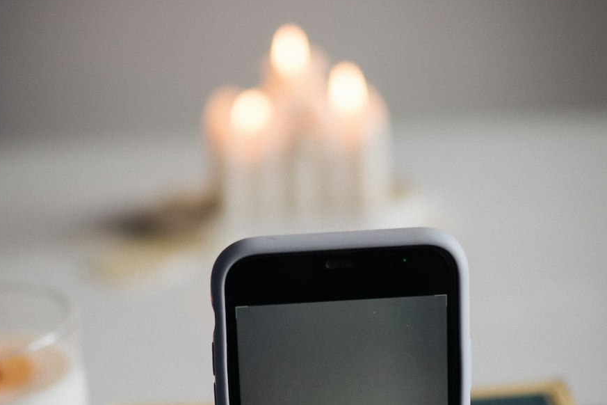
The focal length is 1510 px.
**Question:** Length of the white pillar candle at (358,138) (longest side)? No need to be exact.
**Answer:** 9 cm

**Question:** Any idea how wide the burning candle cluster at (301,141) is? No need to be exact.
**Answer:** 11 cm

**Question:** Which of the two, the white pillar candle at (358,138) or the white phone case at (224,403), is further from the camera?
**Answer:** The white pillar candle

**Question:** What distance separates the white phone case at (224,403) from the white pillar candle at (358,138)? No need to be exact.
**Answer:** 44 cm

